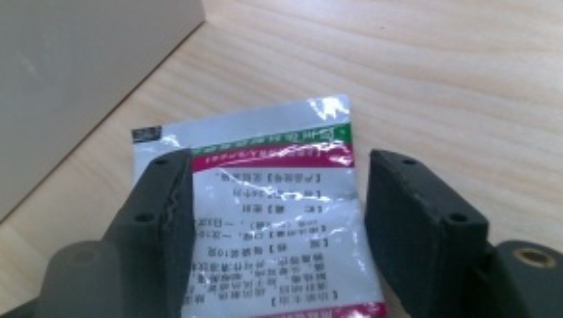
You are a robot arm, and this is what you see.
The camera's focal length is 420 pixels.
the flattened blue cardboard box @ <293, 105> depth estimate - Not in frame.
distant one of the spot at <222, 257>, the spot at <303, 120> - The spot at <303, 120>.
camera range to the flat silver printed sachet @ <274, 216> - 11 centimeters.
